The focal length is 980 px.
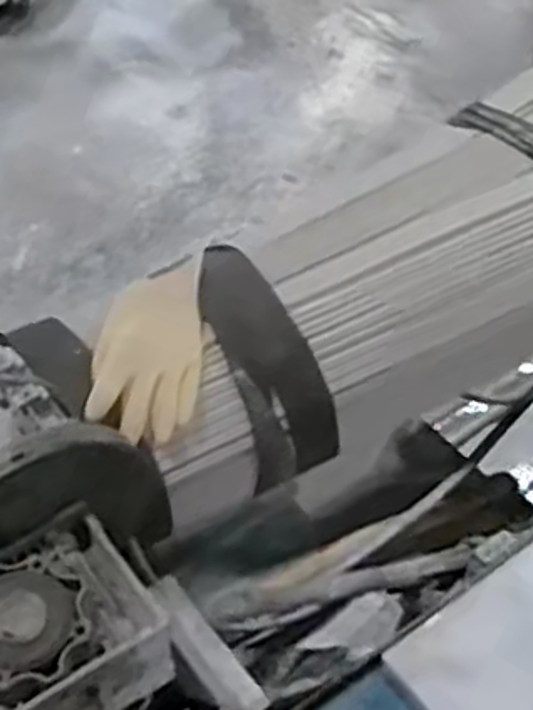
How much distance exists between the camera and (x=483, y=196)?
3.505ft

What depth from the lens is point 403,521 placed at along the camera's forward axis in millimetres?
1065

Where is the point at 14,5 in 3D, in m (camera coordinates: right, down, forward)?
(-0.669, -0.929, 2.549)

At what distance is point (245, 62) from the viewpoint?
2.471 metres

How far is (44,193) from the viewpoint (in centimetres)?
212.6

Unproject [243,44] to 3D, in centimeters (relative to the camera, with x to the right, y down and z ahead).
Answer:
(-5.9, -79.9, 251.9)

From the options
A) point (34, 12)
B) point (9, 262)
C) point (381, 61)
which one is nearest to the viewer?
point (9, 262)

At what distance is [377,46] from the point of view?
7.935ft

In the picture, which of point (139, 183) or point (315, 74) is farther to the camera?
point (315, 74)

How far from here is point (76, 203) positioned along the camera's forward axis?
211.6 centimetres

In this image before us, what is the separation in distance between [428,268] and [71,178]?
1.317m

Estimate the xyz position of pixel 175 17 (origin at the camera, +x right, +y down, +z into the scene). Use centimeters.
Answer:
(-24.4, -90.2, 260.0)

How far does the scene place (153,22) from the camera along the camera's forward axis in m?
2.597

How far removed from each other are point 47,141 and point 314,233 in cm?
133.1

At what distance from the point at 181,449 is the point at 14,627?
33.1cm

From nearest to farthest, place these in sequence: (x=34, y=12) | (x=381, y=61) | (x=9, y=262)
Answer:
(x=9, y=262), (x=381, y=61), (x=34, y=12)

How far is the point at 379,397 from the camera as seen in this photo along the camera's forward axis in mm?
1249

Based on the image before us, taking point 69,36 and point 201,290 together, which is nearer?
point 201,290

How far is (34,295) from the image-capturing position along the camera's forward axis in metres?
1.975

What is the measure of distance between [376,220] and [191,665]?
0.535 m

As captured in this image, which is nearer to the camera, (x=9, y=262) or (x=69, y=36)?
(x=9, y=262)

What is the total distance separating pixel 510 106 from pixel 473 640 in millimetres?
706

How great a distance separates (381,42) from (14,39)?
94.6cm
